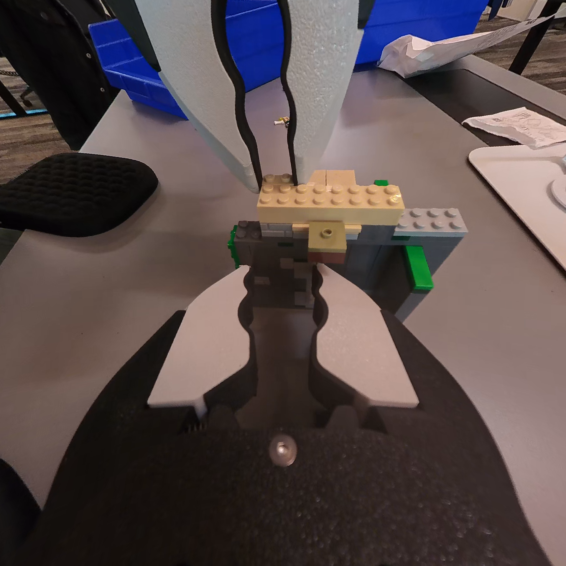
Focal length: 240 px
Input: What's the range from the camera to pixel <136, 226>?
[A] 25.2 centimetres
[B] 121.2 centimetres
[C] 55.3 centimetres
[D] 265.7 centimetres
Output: [A]
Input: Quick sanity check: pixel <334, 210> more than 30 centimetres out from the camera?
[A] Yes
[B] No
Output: [B]
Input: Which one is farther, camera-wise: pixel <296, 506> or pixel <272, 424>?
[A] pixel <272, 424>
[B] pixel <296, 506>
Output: [A]
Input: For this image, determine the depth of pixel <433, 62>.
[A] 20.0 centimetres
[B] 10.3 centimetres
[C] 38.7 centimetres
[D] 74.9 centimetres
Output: [C]
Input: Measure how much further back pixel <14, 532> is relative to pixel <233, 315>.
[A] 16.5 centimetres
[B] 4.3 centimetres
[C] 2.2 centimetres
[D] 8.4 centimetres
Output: [C]
